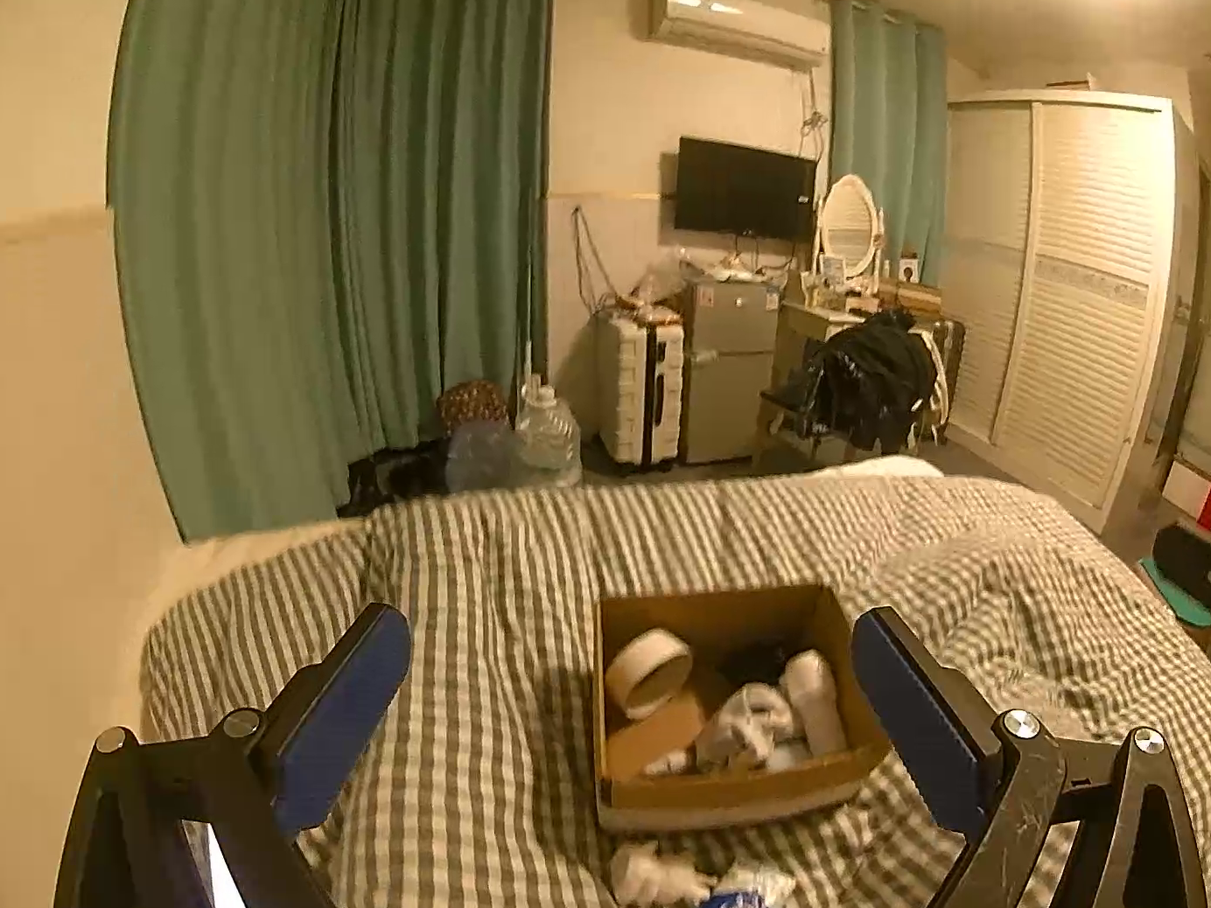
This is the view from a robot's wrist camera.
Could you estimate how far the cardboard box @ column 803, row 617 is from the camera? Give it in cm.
Roughly 48.9cm from the viewpoint.
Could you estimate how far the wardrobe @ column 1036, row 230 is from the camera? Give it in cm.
Roughly 198.3cm from the viewpoint.
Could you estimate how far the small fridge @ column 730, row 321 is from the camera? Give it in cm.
Roughly 216.1cm from the viewpoint.
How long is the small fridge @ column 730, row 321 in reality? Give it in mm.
Estimated 781mm.
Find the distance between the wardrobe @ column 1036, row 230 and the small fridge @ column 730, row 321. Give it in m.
Estimated: 1.779m.
